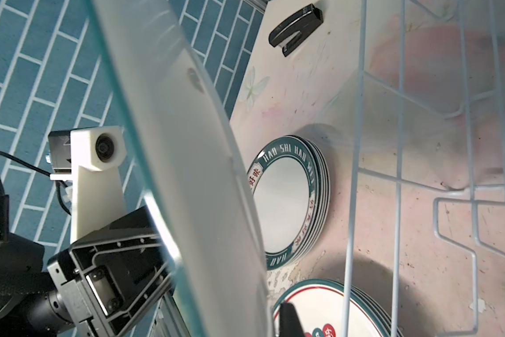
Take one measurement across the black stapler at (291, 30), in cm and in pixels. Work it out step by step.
True size ≈ 9.4 cm
Edge pixels: (278, 44), (316, 7)
Apparent size = √((316 - 278)² + (44 - 7)²) = 53 px
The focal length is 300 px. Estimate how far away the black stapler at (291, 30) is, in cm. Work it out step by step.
Distance from the camera = focal length × true size / apparent size = 300 × 9.4 / 53 = 53.2 cm
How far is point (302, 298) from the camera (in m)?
0.340
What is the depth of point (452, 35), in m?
0.329
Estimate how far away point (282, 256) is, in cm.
39.4
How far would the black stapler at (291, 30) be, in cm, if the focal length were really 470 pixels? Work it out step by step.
Distance from the camera = focal length × true size / apparent size = 470 × 9.4 / 53 = 83.4 cm
